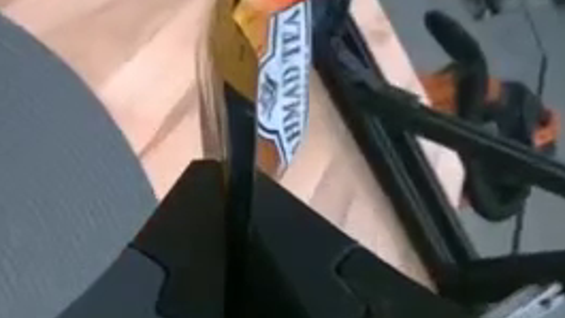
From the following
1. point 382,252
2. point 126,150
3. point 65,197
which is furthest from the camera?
point 382,252

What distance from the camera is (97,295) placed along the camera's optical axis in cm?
6.5

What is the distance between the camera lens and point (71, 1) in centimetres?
38.8

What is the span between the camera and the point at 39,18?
0.365 m

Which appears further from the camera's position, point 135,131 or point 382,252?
point 382,252

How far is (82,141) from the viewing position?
37.5 cm

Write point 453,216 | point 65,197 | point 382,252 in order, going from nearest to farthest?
point 65,197, point 382,252, point 453,216

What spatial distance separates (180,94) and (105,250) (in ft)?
0.411

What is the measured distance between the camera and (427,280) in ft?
2.317

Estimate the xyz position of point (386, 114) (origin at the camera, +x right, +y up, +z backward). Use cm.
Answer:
(8.7, 4.0, -61.7)

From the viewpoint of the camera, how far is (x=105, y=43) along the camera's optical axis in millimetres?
406

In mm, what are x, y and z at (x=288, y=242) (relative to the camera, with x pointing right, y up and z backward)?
(0, -9, -80)

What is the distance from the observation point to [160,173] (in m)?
0.425

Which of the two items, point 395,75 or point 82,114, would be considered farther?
point 395,75

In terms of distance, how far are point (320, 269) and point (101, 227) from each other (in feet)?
1.049

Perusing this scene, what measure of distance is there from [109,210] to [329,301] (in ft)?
1.088

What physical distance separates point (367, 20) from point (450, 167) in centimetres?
19.0

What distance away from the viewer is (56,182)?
13.94 inches

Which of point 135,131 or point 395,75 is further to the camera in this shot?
point 395,75

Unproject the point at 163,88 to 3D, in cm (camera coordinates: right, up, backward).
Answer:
(-7.8, 4.6, -44.2)

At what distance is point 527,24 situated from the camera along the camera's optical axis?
4427mm

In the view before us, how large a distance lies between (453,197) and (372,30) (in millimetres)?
189
